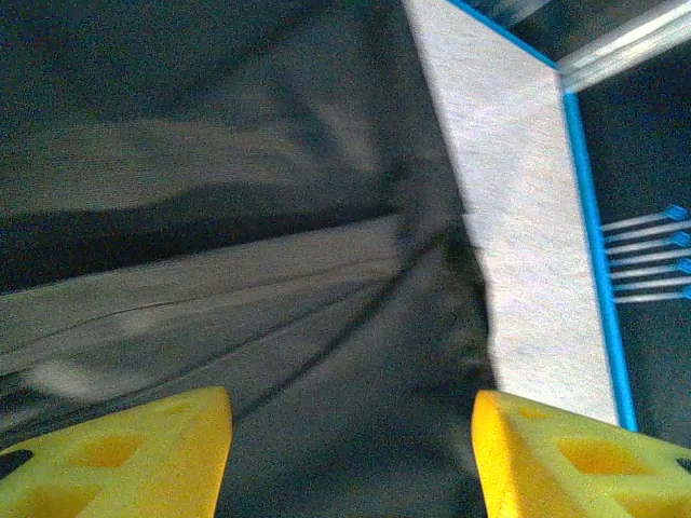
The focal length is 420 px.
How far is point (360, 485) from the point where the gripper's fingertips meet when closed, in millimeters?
156

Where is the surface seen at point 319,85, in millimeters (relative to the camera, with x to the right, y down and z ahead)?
(-13, -85, 206)

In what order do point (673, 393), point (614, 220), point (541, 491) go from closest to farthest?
1. point (541, 491)
2. point (673, 393)
3. point (614, 220)

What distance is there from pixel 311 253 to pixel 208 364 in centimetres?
6.8

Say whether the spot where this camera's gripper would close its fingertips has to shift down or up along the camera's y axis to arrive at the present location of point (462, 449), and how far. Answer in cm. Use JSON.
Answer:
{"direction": "down", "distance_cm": 8.1}

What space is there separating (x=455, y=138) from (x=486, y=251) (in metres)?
0.121

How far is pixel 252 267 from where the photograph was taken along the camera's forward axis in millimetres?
174

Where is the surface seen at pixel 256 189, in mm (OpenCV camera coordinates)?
(-38, -29, 177)

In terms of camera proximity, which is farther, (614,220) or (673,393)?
(614,220)

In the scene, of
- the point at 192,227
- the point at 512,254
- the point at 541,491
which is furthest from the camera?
the point at 512,254

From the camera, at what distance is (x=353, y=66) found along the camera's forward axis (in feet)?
0.758

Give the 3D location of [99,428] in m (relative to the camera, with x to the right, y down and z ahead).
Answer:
(-0.042, 0.029, 0.071)

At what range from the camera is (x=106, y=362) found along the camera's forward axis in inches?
6.46

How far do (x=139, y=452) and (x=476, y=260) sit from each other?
0.845 ft

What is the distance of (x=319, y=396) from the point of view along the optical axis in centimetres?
22.2

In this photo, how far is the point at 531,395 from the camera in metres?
0.433

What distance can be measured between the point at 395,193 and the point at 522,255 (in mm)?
283

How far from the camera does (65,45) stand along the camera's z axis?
0.154 m

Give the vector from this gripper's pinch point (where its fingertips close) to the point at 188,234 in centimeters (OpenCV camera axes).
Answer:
(-6.4, -4.4, 7.5)

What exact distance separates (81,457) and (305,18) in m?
0.212

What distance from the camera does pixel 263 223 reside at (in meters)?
0.184

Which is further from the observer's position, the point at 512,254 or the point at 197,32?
the point at 512,254

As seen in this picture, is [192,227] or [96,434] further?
[192,227]

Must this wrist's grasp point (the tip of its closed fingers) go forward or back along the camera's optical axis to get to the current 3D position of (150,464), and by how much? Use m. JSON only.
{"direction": "back", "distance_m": 0.032}

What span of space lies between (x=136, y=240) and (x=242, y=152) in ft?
0.176

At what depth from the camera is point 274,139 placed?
181 millimetres

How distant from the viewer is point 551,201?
1.768 feet
